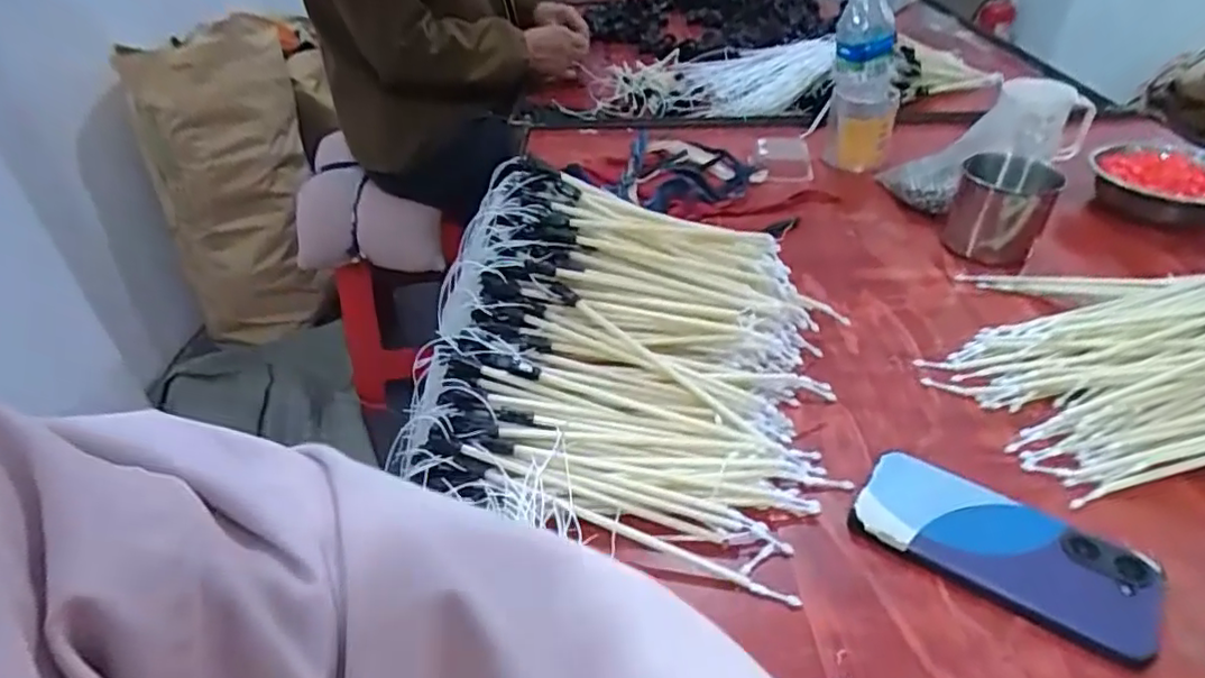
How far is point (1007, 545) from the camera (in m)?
0.407
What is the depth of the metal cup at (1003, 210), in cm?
69.6
